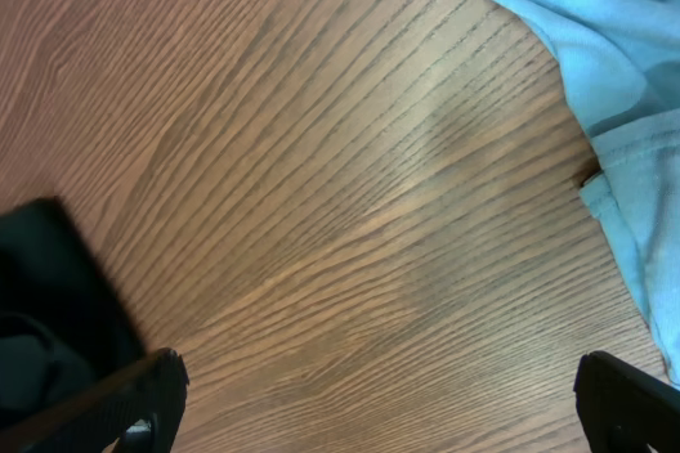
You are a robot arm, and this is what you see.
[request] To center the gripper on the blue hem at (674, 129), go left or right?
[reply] right
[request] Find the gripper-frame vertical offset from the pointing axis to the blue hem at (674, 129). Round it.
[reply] 3 centimeters up
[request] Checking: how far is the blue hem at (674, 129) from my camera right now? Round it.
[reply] approx. 17 centimeters
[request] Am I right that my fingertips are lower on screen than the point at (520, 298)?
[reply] yes
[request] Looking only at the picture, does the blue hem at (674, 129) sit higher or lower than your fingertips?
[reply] higher
